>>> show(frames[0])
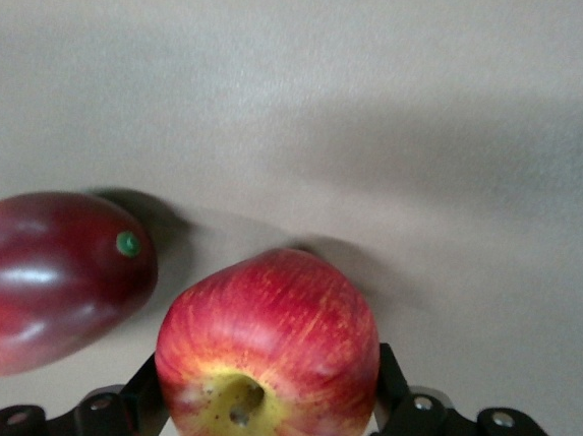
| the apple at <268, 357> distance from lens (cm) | 11 |
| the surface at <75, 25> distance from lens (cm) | 17 |
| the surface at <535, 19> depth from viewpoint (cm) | 13 |
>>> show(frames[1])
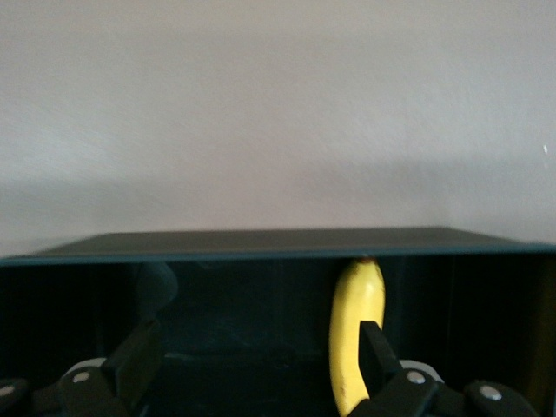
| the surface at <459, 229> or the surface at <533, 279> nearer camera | surface at <533, 279> |
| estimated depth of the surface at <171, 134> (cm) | 26 |
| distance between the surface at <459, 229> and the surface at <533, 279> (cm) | 9 |
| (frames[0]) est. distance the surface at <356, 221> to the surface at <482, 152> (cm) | 5 |
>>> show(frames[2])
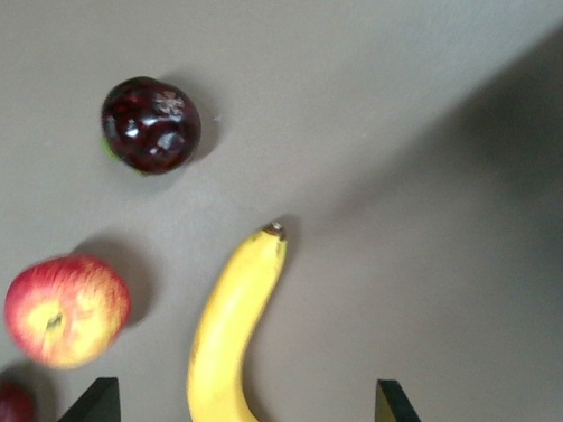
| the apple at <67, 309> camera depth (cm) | 27 |
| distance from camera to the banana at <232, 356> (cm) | 29 |
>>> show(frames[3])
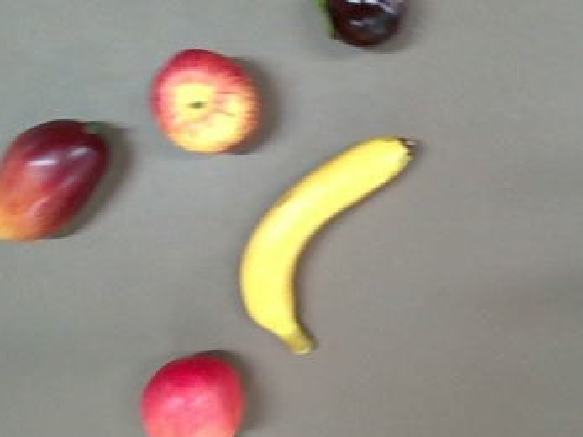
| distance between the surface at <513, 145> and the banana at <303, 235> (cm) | 18 |
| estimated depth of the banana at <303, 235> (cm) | 50 |
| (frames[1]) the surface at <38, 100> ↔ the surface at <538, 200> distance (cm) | 41 |
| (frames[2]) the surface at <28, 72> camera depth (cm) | 31 |
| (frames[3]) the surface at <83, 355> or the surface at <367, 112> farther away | surface at <83, 355> |
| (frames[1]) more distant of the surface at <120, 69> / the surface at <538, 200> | surface at <538, 200> |
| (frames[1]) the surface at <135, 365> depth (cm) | 12 |
